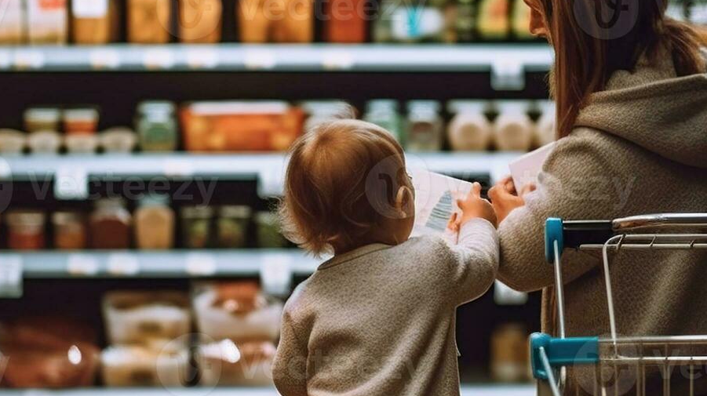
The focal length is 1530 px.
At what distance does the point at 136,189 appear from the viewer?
450cm

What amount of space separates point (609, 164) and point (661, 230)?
0.47ft

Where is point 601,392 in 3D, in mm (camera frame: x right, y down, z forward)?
(331, 260, 2037)

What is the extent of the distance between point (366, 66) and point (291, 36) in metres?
0.28

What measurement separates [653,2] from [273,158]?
2.12 metres

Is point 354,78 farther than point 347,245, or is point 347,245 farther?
point 354,78

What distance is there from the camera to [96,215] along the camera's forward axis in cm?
438

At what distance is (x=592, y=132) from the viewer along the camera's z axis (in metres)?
2.23

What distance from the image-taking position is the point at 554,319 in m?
2.33

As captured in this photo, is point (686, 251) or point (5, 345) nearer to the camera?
point (686, 251)

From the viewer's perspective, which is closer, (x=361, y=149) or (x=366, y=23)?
(x=361, y=149)

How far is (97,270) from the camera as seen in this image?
168 inches

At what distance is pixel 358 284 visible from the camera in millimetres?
2274

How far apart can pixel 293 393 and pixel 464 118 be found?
2.13 m

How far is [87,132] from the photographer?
4333mm

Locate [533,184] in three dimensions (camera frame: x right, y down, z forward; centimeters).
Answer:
(28, -2, 241)

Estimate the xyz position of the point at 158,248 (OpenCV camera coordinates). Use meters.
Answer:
(-0.56, 0.14, 4.39)

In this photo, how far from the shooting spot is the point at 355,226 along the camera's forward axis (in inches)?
89.6

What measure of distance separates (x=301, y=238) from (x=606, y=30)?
55cm

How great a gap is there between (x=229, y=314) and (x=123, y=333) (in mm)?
328

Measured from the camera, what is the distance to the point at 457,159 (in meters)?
4.29
